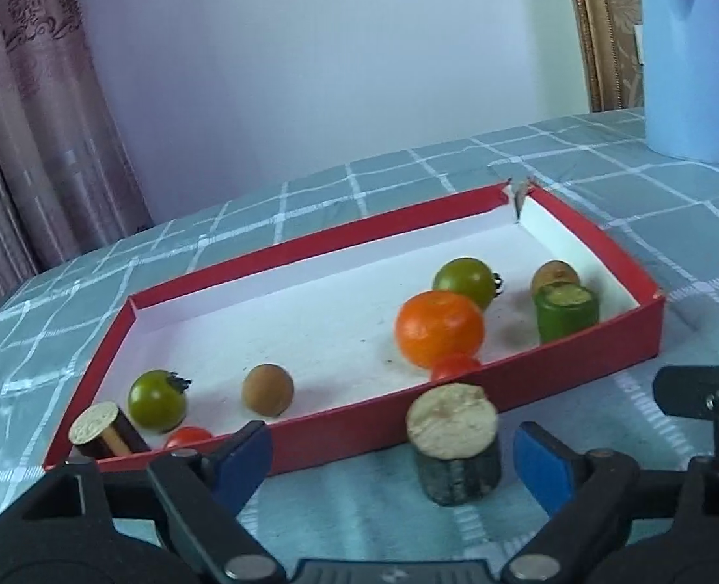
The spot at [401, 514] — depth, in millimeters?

173 millimeters.

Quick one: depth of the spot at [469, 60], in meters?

1.011 meters.

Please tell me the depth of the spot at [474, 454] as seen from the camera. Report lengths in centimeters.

15.8 centimeters.

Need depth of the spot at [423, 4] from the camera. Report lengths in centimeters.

96.3 centimeters.

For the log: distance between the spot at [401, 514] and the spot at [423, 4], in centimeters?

109.1 centimeters.

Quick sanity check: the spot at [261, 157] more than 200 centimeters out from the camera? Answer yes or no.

No.

